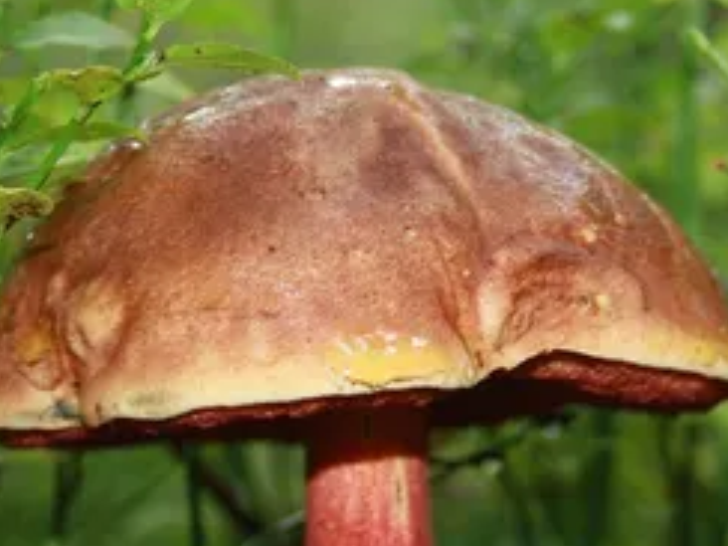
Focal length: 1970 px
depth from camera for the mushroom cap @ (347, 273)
29.9 cm

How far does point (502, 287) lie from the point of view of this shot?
31.1 cm

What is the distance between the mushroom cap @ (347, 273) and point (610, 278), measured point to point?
4.5 cm

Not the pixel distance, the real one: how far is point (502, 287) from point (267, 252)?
3.8 cm

